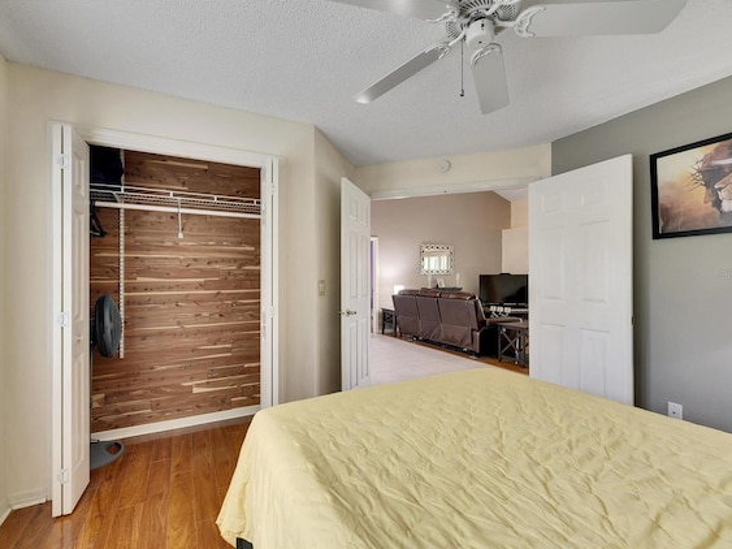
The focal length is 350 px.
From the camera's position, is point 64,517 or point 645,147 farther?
point 645,147

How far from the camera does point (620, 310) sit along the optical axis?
2.51 m

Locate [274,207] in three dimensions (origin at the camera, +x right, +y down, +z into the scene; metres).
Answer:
(-0.67, -0.49, 2.49)

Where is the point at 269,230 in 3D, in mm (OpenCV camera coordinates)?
(-710, -319, 2491)

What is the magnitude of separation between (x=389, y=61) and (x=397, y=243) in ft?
19.3

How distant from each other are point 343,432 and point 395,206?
6.80 m

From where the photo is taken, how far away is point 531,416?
1.43 metres

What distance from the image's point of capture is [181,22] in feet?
5.13

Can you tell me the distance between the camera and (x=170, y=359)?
9.13 ft

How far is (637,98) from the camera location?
2412mm

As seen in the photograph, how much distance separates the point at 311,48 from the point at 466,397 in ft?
6.26

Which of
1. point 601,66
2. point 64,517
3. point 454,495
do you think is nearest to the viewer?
point 454,495

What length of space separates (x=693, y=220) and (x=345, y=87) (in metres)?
2.36

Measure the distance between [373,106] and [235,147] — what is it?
3.36 ft

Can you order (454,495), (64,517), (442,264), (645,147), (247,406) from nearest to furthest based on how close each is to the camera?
1. (454,495)
2. (64,517)
3. (645,147)
4. (247,406)
5. (442,264)

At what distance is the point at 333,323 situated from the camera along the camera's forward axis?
308 centimetres

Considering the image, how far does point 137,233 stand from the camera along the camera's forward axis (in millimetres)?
2651

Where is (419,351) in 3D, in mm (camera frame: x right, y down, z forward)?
(853, 1261, 5683)

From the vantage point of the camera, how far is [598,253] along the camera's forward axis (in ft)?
8.74

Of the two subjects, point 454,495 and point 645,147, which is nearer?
point 454,495

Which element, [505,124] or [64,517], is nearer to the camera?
[64,517]

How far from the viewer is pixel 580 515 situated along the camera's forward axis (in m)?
0.85

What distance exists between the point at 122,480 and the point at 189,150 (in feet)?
6.92
